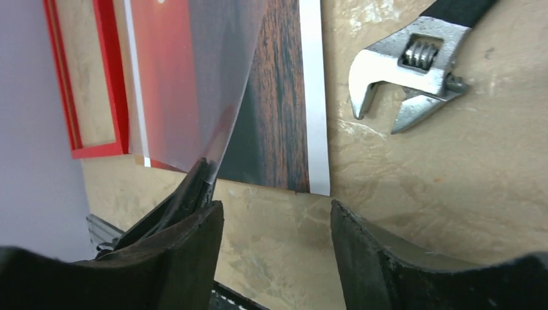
nearest to cam (point (78, 230)|point (217, 159)) ... point (217, 159)
depth to point (408, 89) ... 14.0 cm
lens-to-point (68, 84) distance ... 61.2 cm
